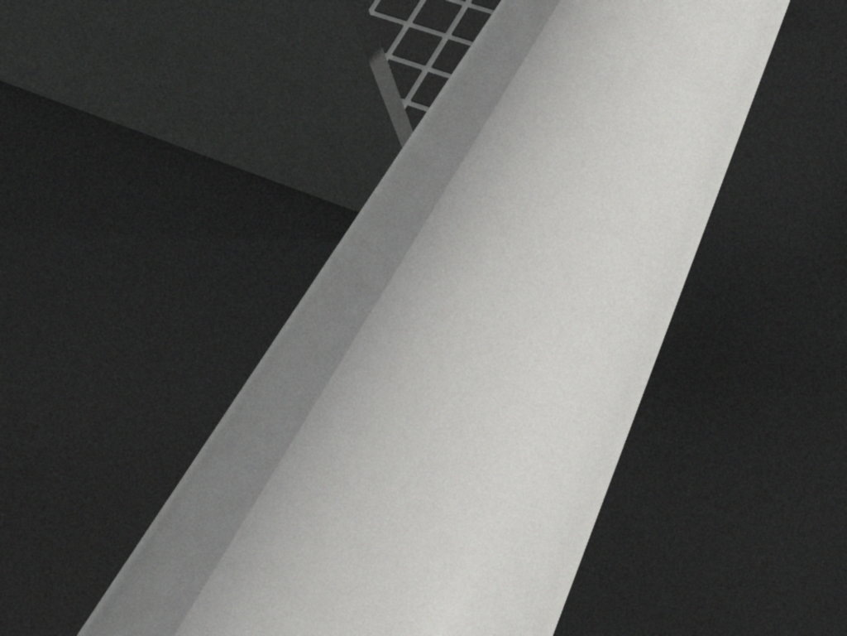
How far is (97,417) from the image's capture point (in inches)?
20.52

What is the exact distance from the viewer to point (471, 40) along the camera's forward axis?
22.53 inches

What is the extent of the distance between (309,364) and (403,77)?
0.396 meters

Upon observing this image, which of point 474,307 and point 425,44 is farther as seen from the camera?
point 425,44

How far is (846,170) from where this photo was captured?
1.743ft

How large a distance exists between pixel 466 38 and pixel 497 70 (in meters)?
0.344

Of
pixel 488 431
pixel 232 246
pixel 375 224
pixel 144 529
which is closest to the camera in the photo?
pixel 488 431

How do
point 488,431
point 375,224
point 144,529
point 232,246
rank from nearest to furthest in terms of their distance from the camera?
point 488,431 → point 375,224 → point 144,529 → point 232,246

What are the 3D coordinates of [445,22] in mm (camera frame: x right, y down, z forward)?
(9, -127, 579)

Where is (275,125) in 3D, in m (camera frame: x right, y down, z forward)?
(-0.056, -0.072, 0.506)

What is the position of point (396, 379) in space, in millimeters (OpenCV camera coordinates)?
(-4, 8, 179)

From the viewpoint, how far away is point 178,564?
6.39 inches

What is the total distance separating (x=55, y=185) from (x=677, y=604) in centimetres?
31.5

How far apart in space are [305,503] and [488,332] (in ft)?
0.128

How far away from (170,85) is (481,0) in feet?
0.479

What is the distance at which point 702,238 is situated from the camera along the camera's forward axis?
525 mm

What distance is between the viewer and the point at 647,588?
0.460m

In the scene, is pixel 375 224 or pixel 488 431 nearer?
pixel 488 431

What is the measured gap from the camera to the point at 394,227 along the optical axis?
20.7cm

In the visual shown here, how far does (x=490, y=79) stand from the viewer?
9.26 inches

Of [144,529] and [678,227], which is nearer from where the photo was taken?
[678,227]

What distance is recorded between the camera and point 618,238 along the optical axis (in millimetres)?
211

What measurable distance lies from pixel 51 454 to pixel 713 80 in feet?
1.130
